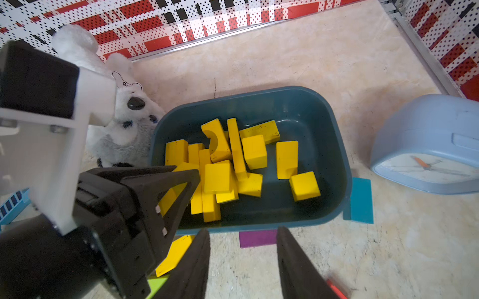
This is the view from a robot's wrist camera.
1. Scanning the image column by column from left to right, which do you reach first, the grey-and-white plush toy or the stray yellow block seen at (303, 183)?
the grey-and-white plush toy
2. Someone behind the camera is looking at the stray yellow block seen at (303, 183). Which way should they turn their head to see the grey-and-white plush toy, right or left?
left
